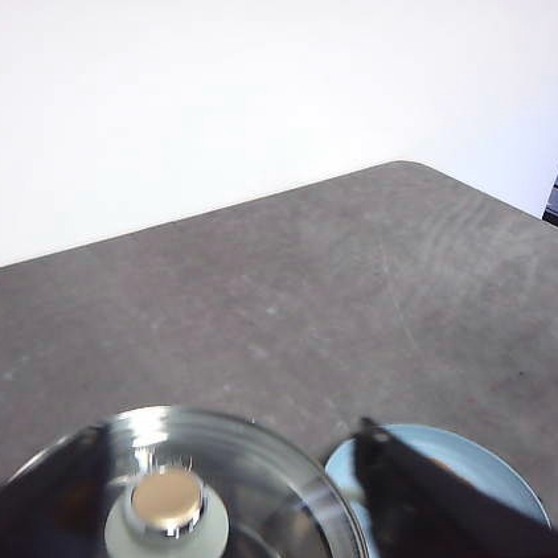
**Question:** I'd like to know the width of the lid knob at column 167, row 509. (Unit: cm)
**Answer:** 3.9 cm

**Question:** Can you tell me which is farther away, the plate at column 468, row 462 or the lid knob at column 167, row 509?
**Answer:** the plate

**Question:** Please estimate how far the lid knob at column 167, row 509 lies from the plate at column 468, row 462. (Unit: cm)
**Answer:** 37.5 cm

